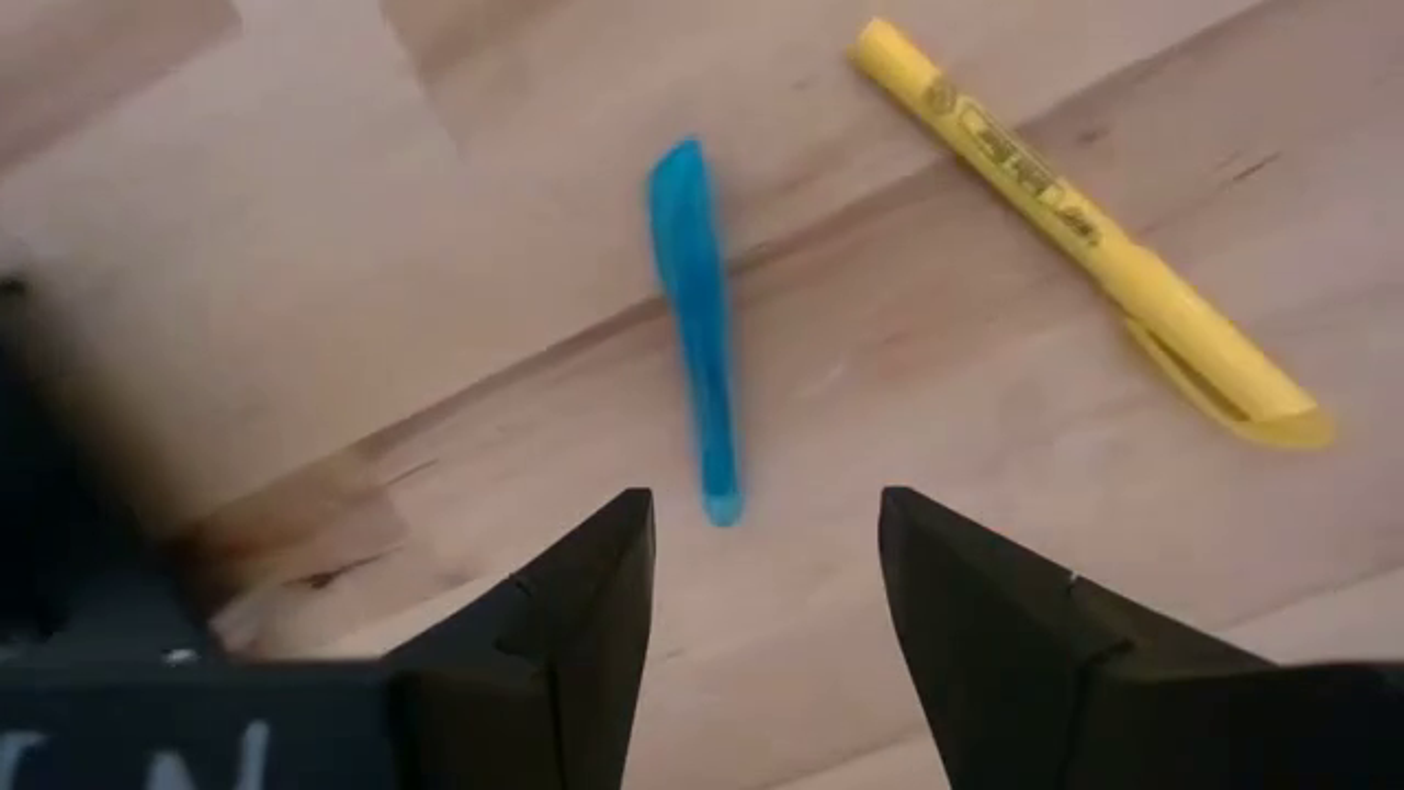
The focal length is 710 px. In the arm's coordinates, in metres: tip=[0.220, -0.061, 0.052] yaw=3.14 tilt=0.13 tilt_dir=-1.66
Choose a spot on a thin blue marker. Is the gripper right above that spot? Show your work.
Thin blue marker: at (698, 354)
Where the gripper would land: (748, 422)
Gap right in the image ~ -0.011 m
Gap up in the image ~ 0.018 m
Image right, in the arm's axes = (cos(yaw), sin(yaw)) = (cos(3.14), sin(3.14)) = (-1.000, 0.002)
Image up, in the arm's axes = (-sin(yaw), cos(yaw)) = (-0.002, -1.000)
Move = gap right * image right + gap up * image up = -0.011 * (-1.000, 0.002) + 0.018 * (-0.002, -1.000) = (0.011, -0.018) m
Target = tip + move = (0.220, -0.061) + (0.011, -0.018) = (0.231, -0.079) m
Distance to move = sqrt(0.011**2 + (-0.018)**2) = 0.021 m
Lined up (within 0.02 m)? 0.021 >= 0.02, so no
